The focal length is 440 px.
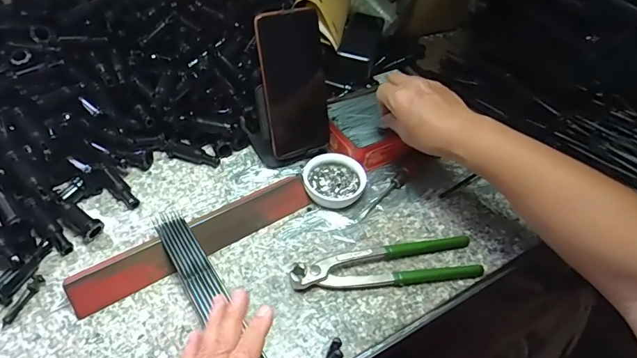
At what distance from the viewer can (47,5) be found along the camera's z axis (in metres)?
0.547

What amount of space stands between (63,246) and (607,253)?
0.500 m

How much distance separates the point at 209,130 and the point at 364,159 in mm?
200

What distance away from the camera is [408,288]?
45.2 cm

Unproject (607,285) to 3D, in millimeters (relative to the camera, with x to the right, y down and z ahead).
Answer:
(238, 87, 367)

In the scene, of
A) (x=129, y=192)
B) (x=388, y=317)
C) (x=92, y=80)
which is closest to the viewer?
(x=388, y=317)

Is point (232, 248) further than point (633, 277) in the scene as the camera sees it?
Yes

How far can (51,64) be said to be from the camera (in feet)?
1.667

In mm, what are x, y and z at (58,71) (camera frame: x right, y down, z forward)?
(-312, -129, 516)

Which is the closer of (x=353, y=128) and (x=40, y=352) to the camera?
(x=40, y=352)

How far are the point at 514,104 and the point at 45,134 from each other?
2.032 feet

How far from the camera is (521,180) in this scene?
39.1cm

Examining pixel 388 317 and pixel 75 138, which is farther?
pixel 75 138

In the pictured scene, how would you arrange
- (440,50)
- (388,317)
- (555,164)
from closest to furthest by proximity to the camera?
(555,164) → (388,317) → (440,50)

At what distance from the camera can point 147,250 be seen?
43.4cm

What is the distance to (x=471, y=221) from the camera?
0.524 m

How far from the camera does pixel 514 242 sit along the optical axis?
0.507 m

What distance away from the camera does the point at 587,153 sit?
0.603 m

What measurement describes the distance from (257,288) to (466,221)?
0.257 meters

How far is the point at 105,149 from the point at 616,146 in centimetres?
65.6

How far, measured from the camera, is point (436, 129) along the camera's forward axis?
45.1 cm

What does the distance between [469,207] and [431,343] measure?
0.495 m

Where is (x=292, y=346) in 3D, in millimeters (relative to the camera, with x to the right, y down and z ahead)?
(-24, 153, 401)
